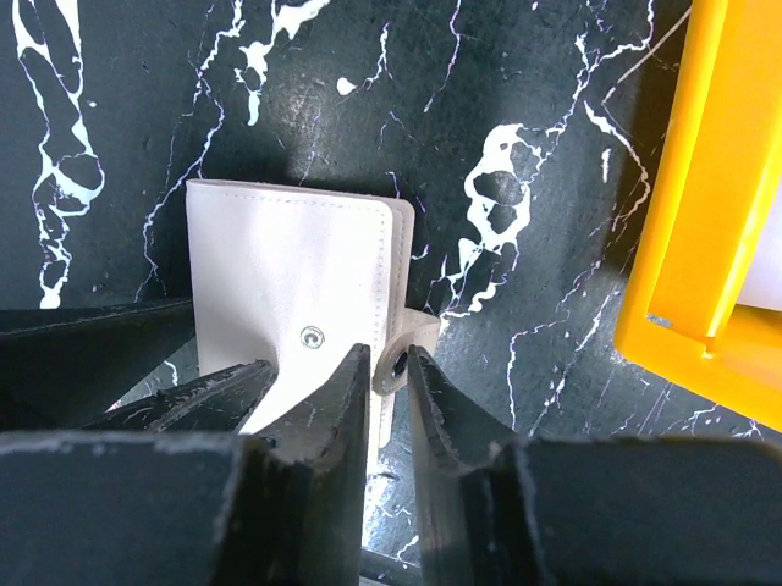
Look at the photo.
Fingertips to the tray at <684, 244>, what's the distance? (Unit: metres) 0.090
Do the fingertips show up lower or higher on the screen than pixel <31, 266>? lower
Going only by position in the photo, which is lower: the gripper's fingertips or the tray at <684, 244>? the gripper's fingertips
